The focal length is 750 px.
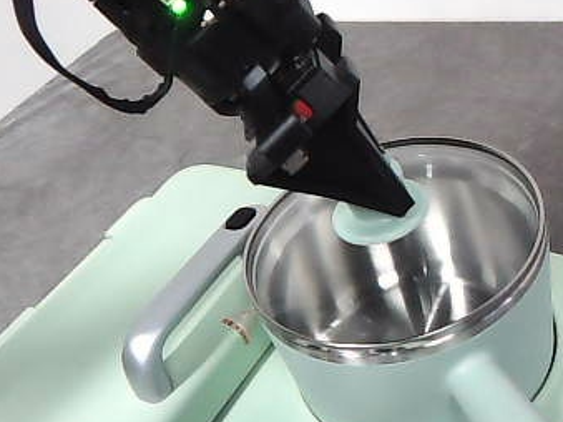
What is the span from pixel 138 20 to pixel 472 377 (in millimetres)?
211

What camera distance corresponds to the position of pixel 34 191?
2.716 feet

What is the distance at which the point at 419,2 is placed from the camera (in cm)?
84.8

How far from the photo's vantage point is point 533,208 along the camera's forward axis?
360 millimetres

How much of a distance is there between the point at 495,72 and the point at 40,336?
48.5cm

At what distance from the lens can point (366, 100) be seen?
0.762 meters

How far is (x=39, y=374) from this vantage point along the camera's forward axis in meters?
0.467

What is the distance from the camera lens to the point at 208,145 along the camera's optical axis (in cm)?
79.2

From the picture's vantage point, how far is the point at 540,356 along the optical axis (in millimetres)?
373

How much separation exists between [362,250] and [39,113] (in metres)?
0.709

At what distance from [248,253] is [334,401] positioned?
3.52 inches

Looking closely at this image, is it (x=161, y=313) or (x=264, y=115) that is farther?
(x=161, y=313)

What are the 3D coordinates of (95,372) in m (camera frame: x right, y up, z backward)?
(-0.111, -0.097, -0.450)

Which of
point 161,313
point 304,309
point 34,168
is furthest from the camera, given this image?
point 34,168

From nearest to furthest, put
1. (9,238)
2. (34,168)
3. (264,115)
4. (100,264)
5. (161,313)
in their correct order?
(264,115) < (161,313) < (100,264) < (9,238) < (34,168)

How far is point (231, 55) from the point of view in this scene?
32.2cm

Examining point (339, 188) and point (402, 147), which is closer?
point (339, 188)

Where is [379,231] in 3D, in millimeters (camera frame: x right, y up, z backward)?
(46, -10, -352)

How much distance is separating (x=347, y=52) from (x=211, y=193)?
14.37 inches

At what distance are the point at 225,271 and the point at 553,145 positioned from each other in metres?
0.325

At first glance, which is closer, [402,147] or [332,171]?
[332,171]

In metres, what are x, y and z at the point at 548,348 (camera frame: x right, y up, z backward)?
(0.142, -0.073, -0.387)

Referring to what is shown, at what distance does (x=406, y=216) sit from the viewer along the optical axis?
0.355 metres
